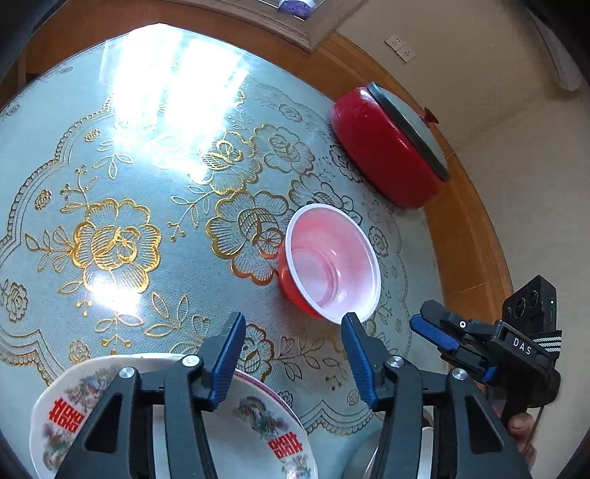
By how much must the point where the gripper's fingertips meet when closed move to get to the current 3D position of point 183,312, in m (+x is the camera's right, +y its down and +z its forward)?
(-0.087, 0.009, 0.032)

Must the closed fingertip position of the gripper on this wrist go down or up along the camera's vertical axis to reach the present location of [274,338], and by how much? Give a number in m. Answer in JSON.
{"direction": "down", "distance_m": 0.040}

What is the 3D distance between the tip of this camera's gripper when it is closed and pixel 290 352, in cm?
9.1

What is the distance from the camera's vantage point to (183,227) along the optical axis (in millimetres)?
187

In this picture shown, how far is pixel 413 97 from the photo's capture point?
898 mm

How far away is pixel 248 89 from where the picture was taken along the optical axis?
0.333 meters

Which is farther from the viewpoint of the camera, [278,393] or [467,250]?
[467,250]

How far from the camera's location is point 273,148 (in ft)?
0.984

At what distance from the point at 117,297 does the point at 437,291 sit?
0.580 meters

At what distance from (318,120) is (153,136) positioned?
0.352 meters

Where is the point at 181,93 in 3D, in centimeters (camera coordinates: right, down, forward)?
(-16.5, -24.4, 24.0)

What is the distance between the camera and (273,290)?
21.8cm

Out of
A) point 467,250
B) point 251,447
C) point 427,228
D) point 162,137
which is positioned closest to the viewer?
point 251,447

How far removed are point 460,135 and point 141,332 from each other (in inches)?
67.72

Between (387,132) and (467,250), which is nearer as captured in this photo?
(387,132)

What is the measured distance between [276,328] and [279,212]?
13.0 centimetres

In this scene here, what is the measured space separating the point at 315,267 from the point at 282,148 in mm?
189

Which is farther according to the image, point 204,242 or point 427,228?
point 427,228

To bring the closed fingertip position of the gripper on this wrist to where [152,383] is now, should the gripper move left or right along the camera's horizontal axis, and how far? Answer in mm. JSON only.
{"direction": "left", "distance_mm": 53}

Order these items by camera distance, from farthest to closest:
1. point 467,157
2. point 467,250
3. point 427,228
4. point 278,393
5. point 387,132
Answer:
point 467,157 → point 467,250 → point 427,228 → point 387,132 → point 278,393

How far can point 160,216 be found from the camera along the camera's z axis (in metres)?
0.177

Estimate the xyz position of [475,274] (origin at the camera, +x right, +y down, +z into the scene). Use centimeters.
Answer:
(94.4, 8.7, 89.8)

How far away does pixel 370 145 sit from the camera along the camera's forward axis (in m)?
0.375

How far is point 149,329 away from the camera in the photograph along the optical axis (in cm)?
14.1

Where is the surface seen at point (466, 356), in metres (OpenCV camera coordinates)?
(0.177, 0.100, 0.165)

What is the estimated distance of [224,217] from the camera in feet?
0.706

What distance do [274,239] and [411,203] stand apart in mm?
364
